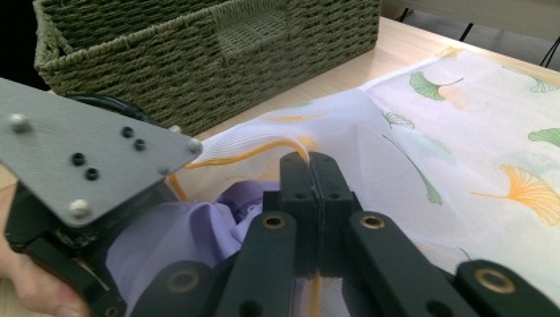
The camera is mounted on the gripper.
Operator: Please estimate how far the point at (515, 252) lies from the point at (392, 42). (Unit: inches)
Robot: 12.4 inches
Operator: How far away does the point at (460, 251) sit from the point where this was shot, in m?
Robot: 0.197 metres
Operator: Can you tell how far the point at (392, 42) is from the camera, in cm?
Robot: 41.0 centimetres
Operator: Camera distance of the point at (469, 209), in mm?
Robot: 220 millimetres
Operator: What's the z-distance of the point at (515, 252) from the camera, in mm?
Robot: 193 millimetres
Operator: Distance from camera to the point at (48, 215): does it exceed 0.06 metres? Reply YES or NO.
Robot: YES
